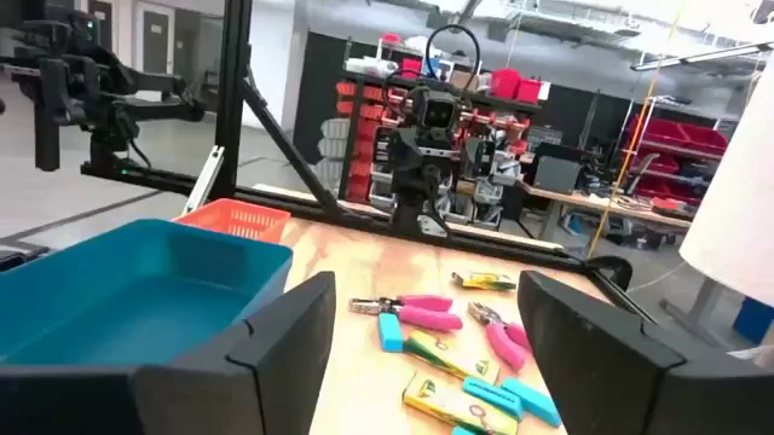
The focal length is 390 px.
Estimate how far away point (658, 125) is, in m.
3.86
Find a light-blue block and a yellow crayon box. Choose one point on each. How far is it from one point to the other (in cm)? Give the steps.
Light-blue block: at (391, 337), depth ≈ 41.9 cm
Yellow crayon box: at (437, 351), depth ≈ 40.5 cm
Difference across the image ≈ 4.9 cm
Depth difference = 41.9 − 40.5 = 1.4 cm
Total distance = √(difference across the image² + depth difference²) = √(4.9² + 1.4²) = 5.1 cm
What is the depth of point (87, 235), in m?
2.12
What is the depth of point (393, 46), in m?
3.13
